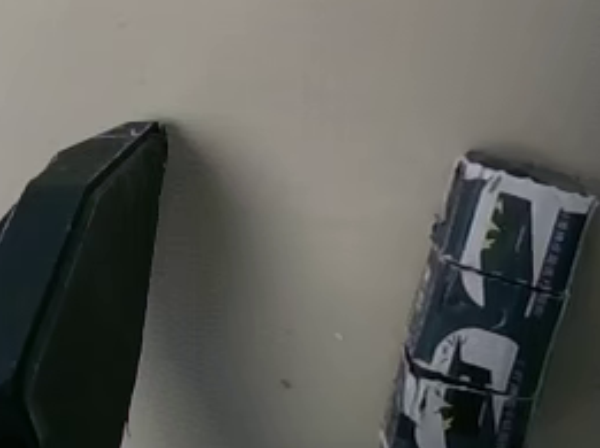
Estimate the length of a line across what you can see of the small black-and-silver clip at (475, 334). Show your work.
True size ≈ 1.7 cm
Edges: (410, 316), (545, 355)
Size in pixels = √((545 − 410)² + (355 − 316)²) = 141 px
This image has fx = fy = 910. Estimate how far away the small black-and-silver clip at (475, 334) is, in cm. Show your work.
Depth = focal length × true size ÷ size in pixels = 910 × 1.7 ÷ 141 = 11.0 cm
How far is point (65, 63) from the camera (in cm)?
12.0
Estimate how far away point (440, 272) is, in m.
0.110
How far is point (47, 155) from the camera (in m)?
0.121
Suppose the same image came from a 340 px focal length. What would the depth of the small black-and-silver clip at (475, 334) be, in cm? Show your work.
Depth = focal length × true size ÷ size in pixels = 340 × 1.7 ÷ 141 = 4.1 cm
